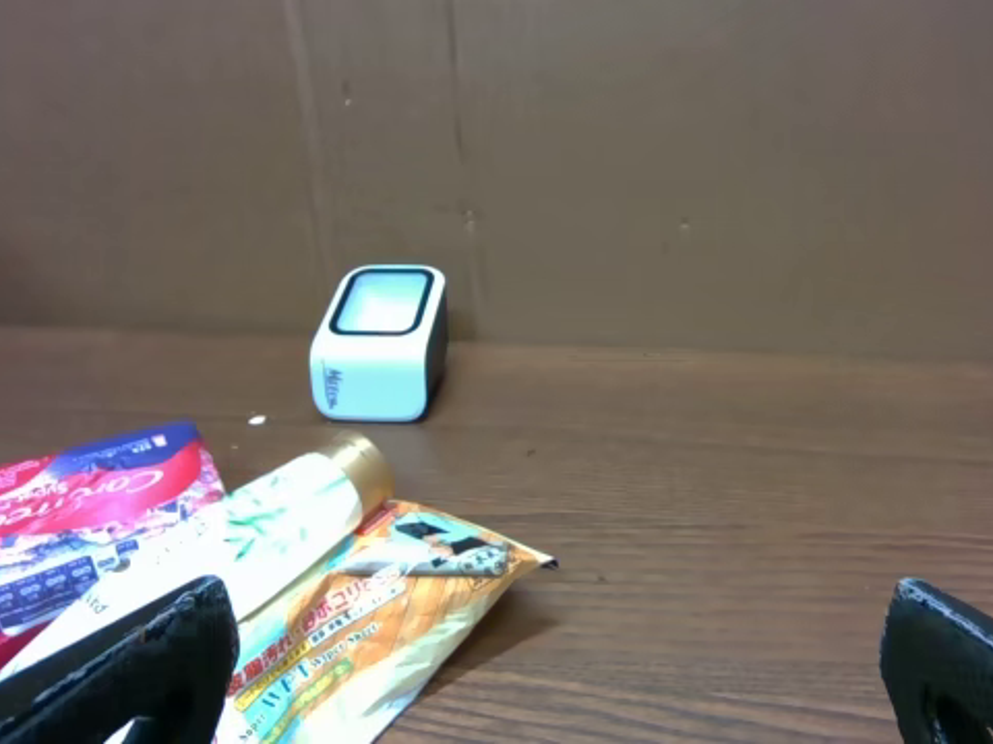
Straight-line distance, gripper fingertips to the red pack?
A. 33.2 cm B. 19.3 cm
Answer: A
